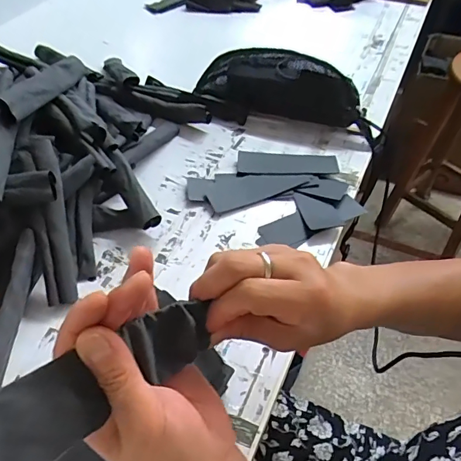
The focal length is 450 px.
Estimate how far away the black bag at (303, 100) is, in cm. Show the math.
Endpoints: (201, 77), (383, 134)
Physical size ≈ 31.6 cm
Apparent size = √((383 − 201)² + (134 − 77)²) = 191 px
Distance from the camera = focal length × physical size / apparent size = 450 × 31.6 / 191 = 74.5 cm
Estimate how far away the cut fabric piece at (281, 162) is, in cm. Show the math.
Endpoints: (236, 163), (339, 168)
Physical size ≈ 15.5 cm
Apparent size = √((339 − 236)² + (168 − 163)²) = 103 px
Distance from the camera = focal length × physical size / apparent size = 450 × 15.5 / 103 = 67.7 cm
